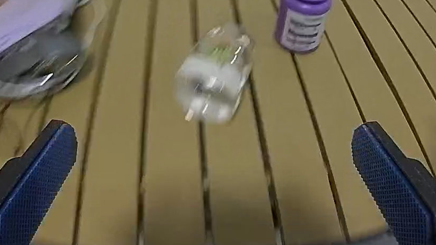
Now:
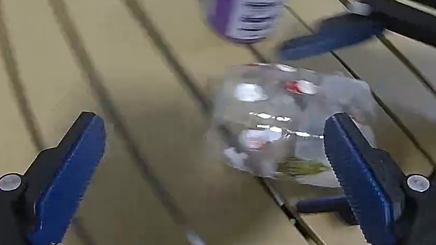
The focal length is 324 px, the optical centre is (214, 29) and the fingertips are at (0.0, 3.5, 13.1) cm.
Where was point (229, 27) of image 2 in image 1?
[282, 38]
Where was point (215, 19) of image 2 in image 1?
[276, 32]
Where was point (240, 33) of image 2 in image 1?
[287, 43]
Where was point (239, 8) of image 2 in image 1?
[287, 24]
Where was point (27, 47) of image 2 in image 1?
[166, 16]
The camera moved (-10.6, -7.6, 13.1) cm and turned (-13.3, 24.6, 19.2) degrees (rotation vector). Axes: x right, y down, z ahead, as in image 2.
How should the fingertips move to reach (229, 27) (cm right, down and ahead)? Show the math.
Same point in image 1: (282, 38)
Lens distortion: small
With the camera's turn undone = (282, 38) rotated by (13.3, -24.6, -19.2) degrees = (129, -38)
Parallax in x = 129 - 229 = -100 px
Pixels from centre = 129 - 214 = -85 px
Depth = (focal length * move right - pixels from centre * move ahead) / parallax = (324 * (-10.6) - (-85) * 13.1) / (-100) = (-3434.4 - (-1113.5)) / (-100) = -2320.9 / (-100) = 23.2 cm
Right of the camera = (x - centre x) * depth / focal length = (229 - 214) * 23.2 / 324 = 1.1 cm
Down from the camera = (y - centre y) * depth / focal length = (27 - 29) * 23.2 / 324 = -0.1 cm
From the fingertips = (right, down, depth) - fingertips = (1.1, -0.1, 23.2) - (0.0, 3.5, 13.1) = (1.1, -3.6, 10.1) cm
Between the fingers? no
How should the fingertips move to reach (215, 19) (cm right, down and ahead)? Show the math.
Same point in image 1: (276, 32)
Lens distortion: small
With the camera's turn undone = (276, 32) rotated by (13.3, -24.6, -19.2) degrees = (121, -42)
Parallax in x = 121 - 215 = -94 px
Pixels from centre = 121 - 214 = -93 px
Depth = (focal length * move right - pixels from centre * move ahead) / parallax = (324 * (-10.6) - (-93) * 13.1) / (-94) = (-3434.4 - (-1218.3)) / (-94) = -2216.1 / (-94) = 23.6 cm
Right of the camera = (x - centre x) * depth / focal length = (215 - 214) * 23.6 / 324 = 0.1 cm
Down from the camera = (y - centre y) * depth / focal length = (19 - 29) * 23.6 / 324 = -0.7 cm
From the fingertips = (right, down, depth) - fingertips = (0.1, -0.7, 23.6) - (0.0, 3.5, 13.1) = (0.1, -4.2, 10.5) cm
Between the fingers? no
